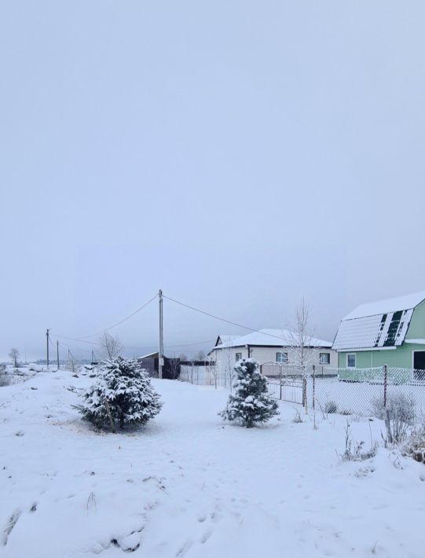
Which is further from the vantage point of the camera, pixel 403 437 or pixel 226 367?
pixel 226 367

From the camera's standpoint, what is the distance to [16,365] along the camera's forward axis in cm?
5181

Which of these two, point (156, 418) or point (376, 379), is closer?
point (156, 418)

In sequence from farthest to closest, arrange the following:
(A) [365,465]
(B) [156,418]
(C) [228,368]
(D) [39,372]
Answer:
(D) [39,372], (C) [228,368], (B) [156,418], (A) [365,465]

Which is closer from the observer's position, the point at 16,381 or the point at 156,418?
the point at 156,418

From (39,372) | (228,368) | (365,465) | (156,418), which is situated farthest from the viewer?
(39,372)

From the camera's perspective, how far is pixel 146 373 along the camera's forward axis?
957cm

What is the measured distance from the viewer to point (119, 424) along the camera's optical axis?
29.3 ft

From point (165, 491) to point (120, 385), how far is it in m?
4.61

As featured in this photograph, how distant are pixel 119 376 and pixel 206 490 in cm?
486

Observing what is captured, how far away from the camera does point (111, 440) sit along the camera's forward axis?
7.73m

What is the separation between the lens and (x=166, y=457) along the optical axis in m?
6.48

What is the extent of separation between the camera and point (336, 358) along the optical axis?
3572 centimetres

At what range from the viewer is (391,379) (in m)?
19.1

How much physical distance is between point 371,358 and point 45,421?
20383 millimetres

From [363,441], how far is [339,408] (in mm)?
5790

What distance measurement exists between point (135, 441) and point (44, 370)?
102ft

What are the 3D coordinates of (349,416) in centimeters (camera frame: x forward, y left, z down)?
(1008, -356, 359)

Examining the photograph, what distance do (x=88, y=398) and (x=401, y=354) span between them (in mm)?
18851

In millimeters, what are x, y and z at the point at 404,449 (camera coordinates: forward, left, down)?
(5473, -2725, 2419)

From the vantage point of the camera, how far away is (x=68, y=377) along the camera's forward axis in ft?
69.7

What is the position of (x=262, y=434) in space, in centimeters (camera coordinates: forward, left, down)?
(879, -114, 353)

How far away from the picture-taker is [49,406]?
32.9 feet
